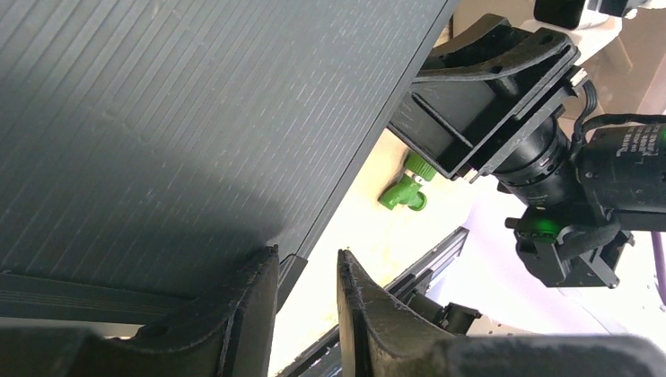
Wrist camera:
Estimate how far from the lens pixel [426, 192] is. Somewhere near 0.582 metres.
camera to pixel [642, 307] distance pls Somewhere near 0.317 metres.
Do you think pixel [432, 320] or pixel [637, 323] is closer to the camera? The closer one is pixel [637, 323].
